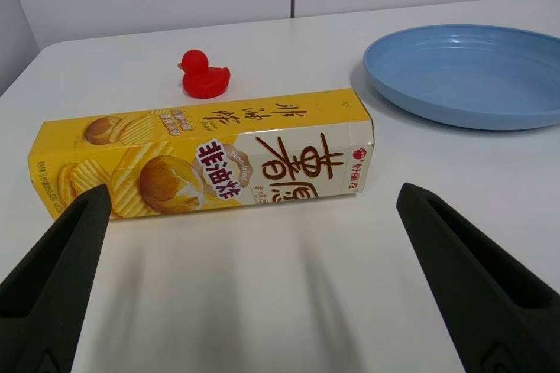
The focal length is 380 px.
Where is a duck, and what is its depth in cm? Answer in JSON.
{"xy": [204, 80], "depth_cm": 38.3}
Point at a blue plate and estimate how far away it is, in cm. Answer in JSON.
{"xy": [478, 77], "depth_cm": 37.7}
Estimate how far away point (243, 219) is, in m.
0.26
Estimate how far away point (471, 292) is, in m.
0.09
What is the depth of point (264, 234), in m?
0.25
